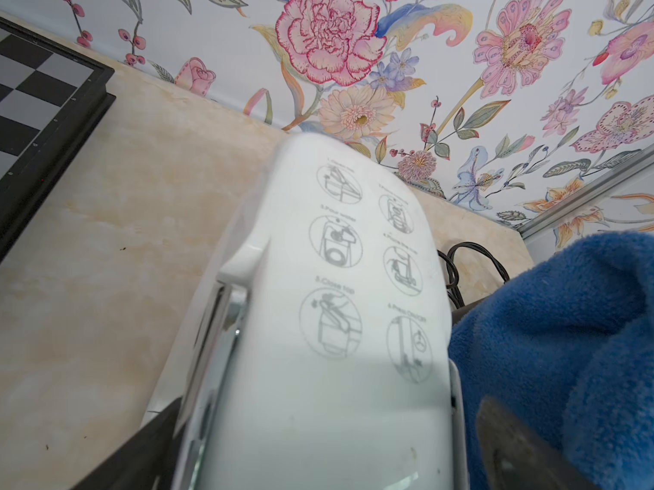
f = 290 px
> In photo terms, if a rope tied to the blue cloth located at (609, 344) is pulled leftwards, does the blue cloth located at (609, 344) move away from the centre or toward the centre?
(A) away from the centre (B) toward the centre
(B)
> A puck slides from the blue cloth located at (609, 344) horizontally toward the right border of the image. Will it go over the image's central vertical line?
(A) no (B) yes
(A)
